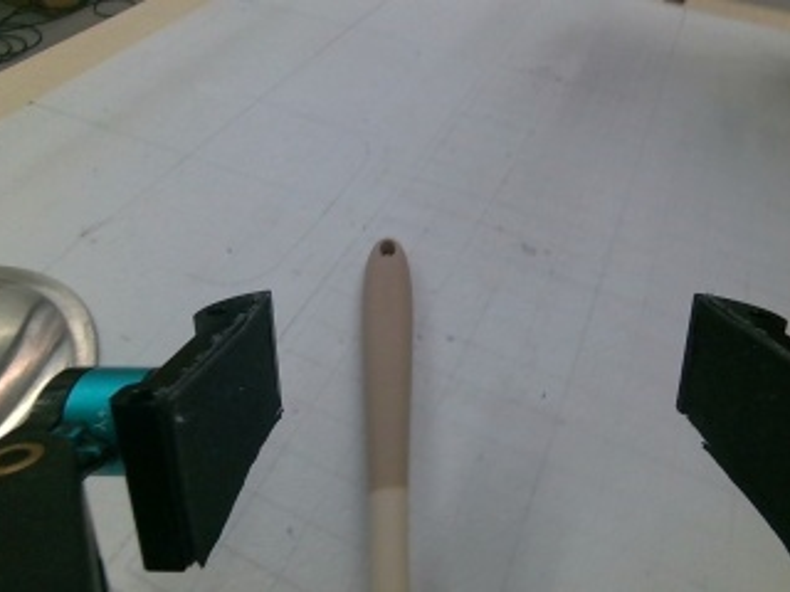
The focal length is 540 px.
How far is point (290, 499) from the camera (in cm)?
19.9
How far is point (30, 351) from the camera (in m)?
0.229
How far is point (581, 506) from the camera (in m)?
0.203
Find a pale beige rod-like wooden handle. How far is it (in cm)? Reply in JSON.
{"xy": [388, 287], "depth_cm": 25.8}
